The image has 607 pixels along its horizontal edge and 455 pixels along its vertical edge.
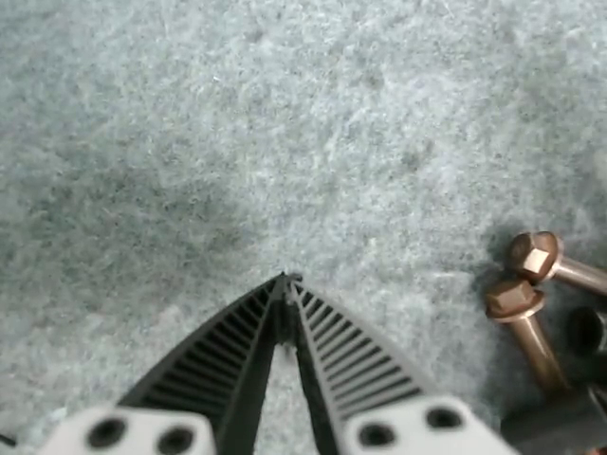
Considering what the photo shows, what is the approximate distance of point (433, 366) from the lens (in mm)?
153

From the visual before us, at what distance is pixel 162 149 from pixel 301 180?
0.05 metres

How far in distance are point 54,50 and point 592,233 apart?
21.3 centimetres

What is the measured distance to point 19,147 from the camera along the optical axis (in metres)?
0.16

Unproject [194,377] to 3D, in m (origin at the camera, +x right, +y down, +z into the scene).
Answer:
(-0.023, 0.032, 0.091)

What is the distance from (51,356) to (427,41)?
18.0 centimetres

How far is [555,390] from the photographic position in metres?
0.15

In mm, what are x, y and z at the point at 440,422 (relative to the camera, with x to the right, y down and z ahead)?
(24, 35, 76)

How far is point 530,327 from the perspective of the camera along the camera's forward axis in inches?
5.75

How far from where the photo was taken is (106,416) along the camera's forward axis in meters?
0.07

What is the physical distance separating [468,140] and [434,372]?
0.09 meters

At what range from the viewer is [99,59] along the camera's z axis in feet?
0.53

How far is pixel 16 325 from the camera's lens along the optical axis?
14.9 centimetres

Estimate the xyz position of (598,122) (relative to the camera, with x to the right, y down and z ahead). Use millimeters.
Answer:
(115, -40, 166)

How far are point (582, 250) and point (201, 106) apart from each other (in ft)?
0.50

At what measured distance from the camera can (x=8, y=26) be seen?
16.1 cm

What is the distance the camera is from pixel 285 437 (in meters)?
0.15

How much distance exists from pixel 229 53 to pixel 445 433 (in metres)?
0.15
